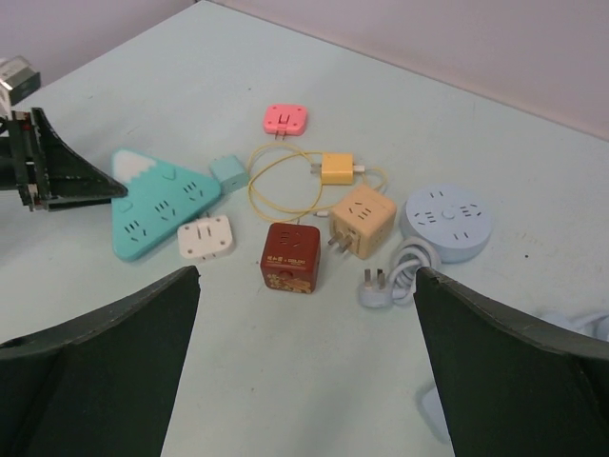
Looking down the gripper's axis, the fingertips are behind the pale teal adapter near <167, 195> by 247 mm.
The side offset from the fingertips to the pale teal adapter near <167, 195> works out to 175 mm left.
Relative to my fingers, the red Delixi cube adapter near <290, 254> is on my left.
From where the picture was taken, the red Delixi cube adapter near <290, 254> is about 386 mm away.
